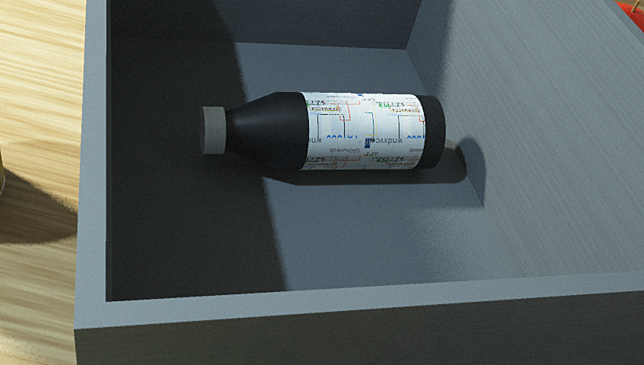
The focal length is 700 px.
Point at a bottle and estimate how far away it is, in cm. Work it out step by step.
Pixel: (329, 131)
Edge pixels: (200, 130), (445, 130)
Apparent size = 445 - 200 = 245 px
Physical size ≈ 16.0 cm
Distance = focal length * physical size / apparent size = 700 * 16.0 / 245 = 45.7 cm
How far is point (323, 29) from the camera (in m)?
0.572
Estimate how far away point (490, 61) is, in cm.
46.8
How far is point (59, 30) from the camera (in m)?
0.534
